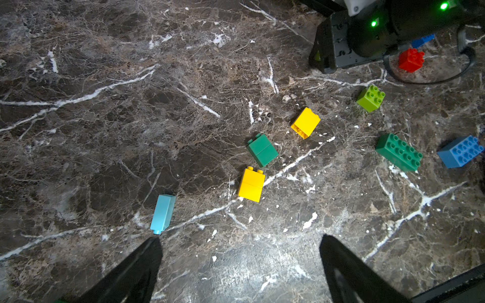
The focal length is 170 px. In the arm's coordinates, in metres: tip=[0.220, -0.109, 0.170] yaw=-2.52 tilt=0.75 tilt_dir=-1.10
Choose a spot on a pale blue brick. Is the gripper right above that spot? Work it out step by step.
Pale blue brick: at (163, 212)
Going straight down, the gripper lands at: (223, 214)
Error right in the image ≈ -0.075 m
Error up in the image ≈ 0.006 m
Image right, in the arm's axes = (cos(yaw), sin(yaw)) = (cos(-2.52), sin(-2.52)) = (-0.813, -0.582)
Image up, in the arm's axes = (-sin(yaw), cos(yaw)) = (0.582, -0.813)
Move = error right × image right + error up × image up = -0.075 × (-0.813, -0.582) + 0.006 × (0.582, -0.813) = (0.064, 0.039) m
Target = tip + move = (0.220, -0.109) + (0.064, 0.039) = (0.284, -0.070) m
Length of the move = √(0.064² + 0.039²) = 0.075 m
Lined up (within 0.02 m)? 0.075 ≥ 0.02, so no
